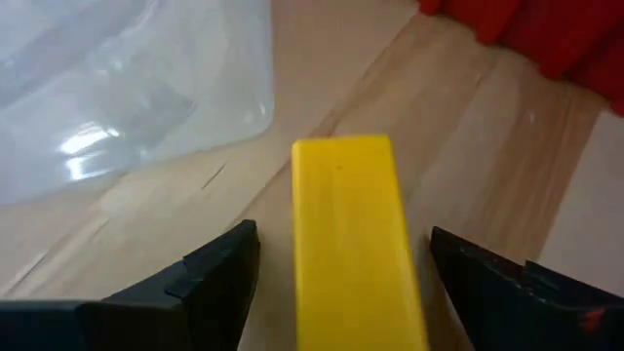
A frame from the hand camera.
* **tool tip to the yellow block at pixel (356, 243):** 3.0 centimetres
